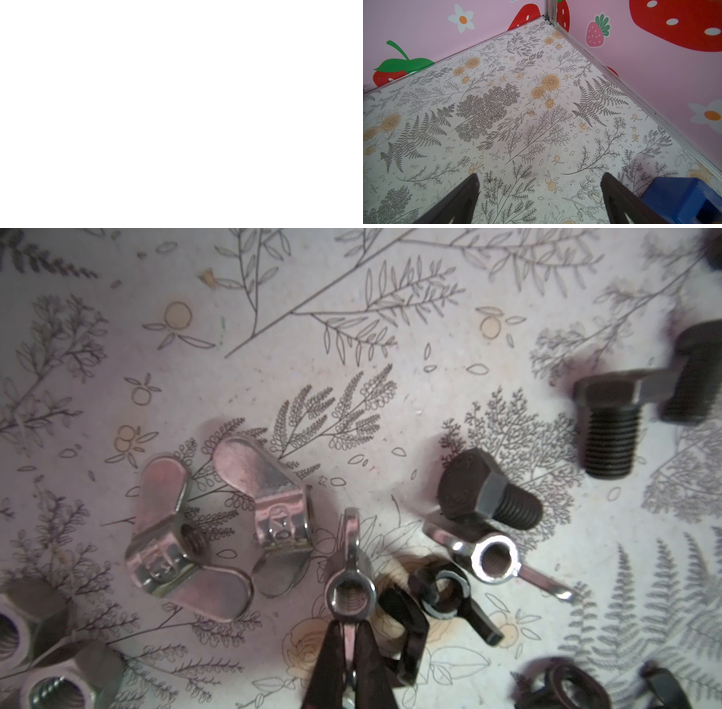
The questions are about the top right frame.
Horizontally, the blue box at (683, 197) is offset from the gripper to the right.
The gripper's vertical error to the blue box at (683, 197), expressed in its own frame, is 62 mm down.
